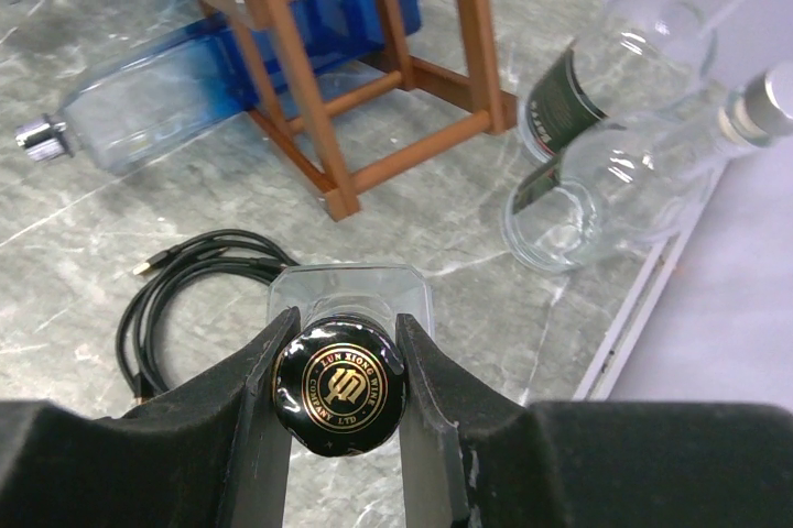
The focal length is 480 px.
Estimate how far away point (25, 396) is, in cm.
37.0
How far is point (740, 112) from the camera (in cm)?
22.9
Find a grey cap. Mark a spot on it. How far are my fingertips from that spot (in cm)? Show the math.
Where the fingertips would meet: at (348, 321), depth ≈ 14.9 cm
Grey cap: at (784, 96), depth ≈ 21.5 cm
Ahead = object depth - fingertip depth = 21.5 - 14.9 = 6.6 cm
Right of the fingertips ≈ 19.6 cm
Down from the fingertips ≈ -9.4 cm
Total distance = sqrt(ahead^2 + right^2 + down^2) = sqrt(6.6^2 + 19.6^2 + (-9.4)^2) = 22.7 cm
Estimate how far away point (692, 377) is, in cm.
39.5
